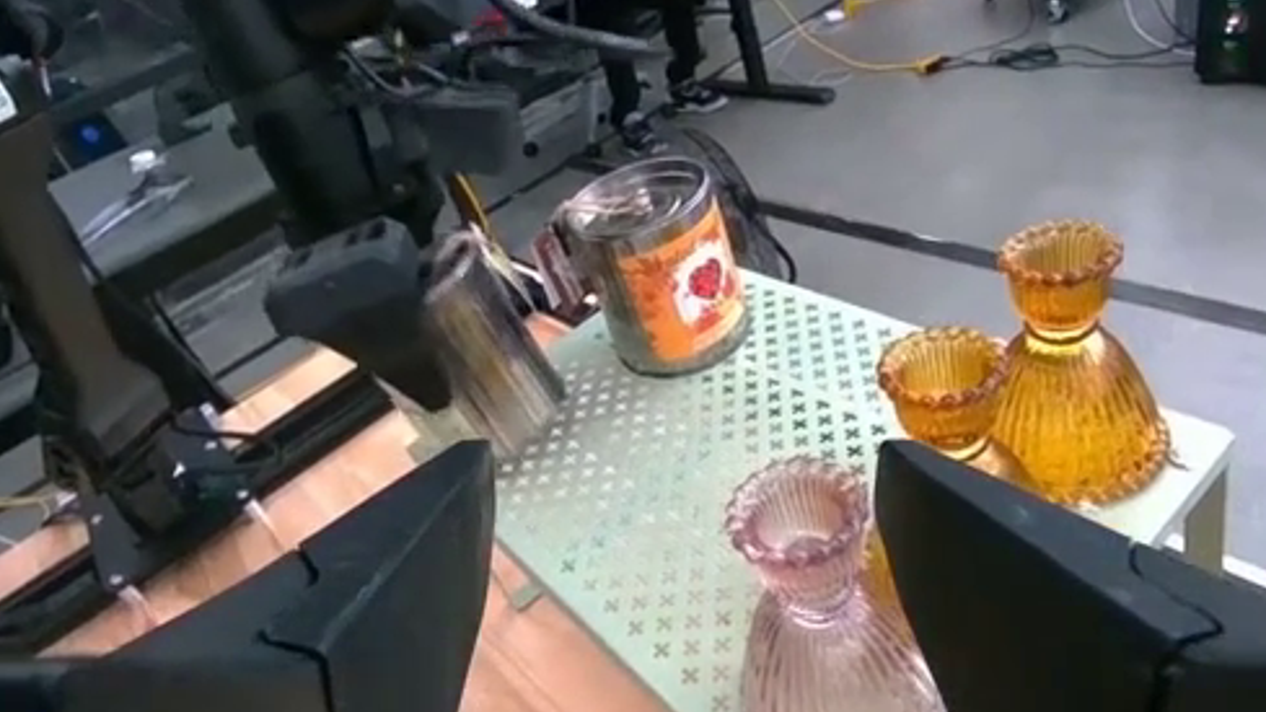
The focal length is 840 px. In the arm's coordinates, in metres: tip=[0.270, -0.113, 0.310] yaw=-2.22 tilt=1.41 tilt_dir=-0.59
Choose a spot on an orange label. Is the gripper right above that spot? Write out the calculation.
Orange label: pixel (684, 283)
Where the gripper would land: below the picture
Error right in the picture ≈ -0.021 m
Error up in the picture ≈ 0.281 m
Picture right, in the arm's axes = (cos(yaw), sin(yaw)) = (cos(-2.22), sin(-2.22)) = (-0.605, -0.797)
Picture up, in the arm's axes = (-sin(yaw), cos(yaw)) = (0.797, -0.605)
Move = error right * picture right + error up * picture up = -0.021 * (-0.605, -0.797) + 0.281 * (0.797, -0.605) = (0.237, -0.153) m
Target = tip + move = (0.270, -0.113) + (0.237, -0.153) = (0.507, -0.266) m
Distance to move = sqrt(0.237^2 + (-0.153)^2) = 0.282 m
Lined up (within 0.02 m)? 0.282 >= 0.02, so no
